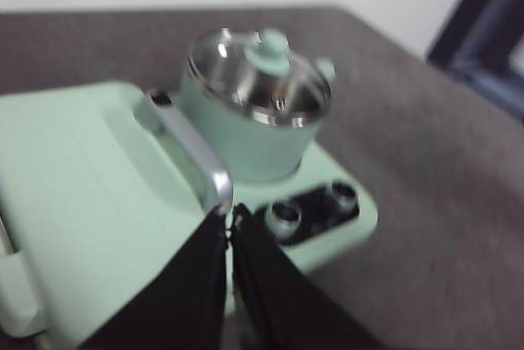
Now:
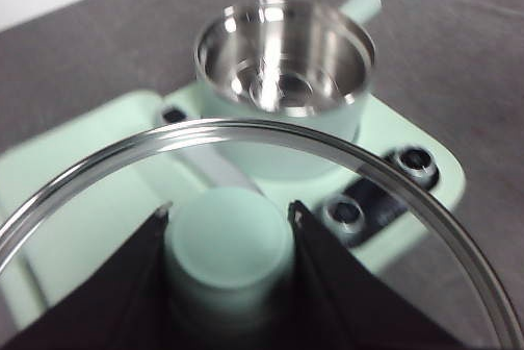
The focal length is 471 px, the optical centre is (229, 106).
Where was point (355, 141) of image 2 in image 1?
[295, 171]
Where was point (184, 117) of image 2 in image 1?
[170, 102]
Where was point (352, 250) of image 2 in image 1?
[284, 247]
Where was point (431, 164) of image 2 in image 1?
[355, 200]
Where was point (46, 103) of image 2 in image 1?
[20, 81]
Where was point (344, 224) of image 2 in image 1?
[283, 220]
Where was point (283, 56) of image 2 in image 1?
[255, 85]
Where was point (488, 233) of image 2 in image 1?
[387, 273]
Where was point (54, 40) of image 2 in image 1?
[38, 34]
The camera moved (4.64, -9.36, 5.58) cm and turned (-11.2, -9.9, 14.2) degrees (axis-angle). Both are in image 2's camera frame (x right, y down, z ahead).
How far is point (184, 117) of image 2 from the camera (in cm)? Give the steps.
In image 1: (170, 102)
Lens distortion: small
Without the rotation = (170, 102) rotated by (11.2, 9.9, -14.2) degrees = (240, 14)
Shift in y = 14 - 117 = -103 px
Pixels from centre = 14 - 106 = -92 px
Depth = (focal length · move down - pixels from centre · move ahead) / shift = (471 · (-9.36) - (-92) · 5.58) / (-103) = (-4408.56 - (-513.36)) / (-103) = -3895.2 / (-103) = 37.8 cm
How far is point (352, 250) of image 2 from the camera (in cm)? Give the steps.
In image 1: (284, 247)
Lens distortion: small
Without the rotation = (284, 247) rotated by (11.2, 9.9, -14.2) degrees = (387, 128)
Shift in y = 128 - 250 = -122 px
Pixels from centre = 128 - 106 = 22 px
Depth = (focal length · move down - pixels from centre · move ahead) / shift = (471 · (-9.36) - 22 · 5.58) / (-122) = (-4408.56 - 122.76) / (-122) = -4531.32 / (-122) = 37.1 cm
